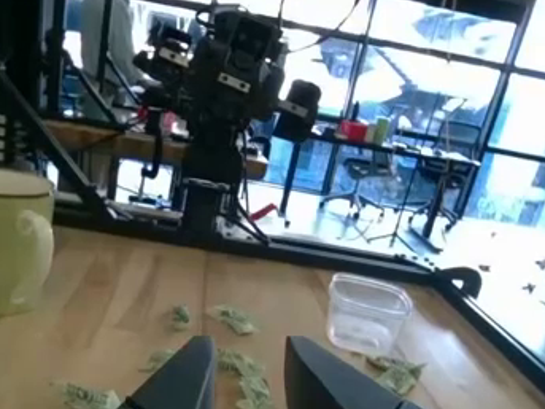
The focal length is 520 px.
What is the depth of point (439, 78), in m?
4.08
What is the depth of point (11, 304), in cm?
47.4
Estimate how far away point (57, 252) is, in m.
0.65
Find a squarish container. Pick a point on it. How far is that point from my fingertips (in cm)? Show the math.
Where the fingertips would meet: pixel (261, 364), depth: about 10.9 cm
Squarish container: pixel (371, 304), depth: about 53.3 cm
Forward = object depth - fingertip depth = 53.3 - 10.9 = 42.4 cm
Right of the fingertips: about 15.4 cm
Down from the fingertips: about 1.1 cm
Total distance = sqrt(forward^2 + right^2 + down^2) = sqrt(42.4^2 + 15.4^2 + 1.1^2) = 45.1 cm
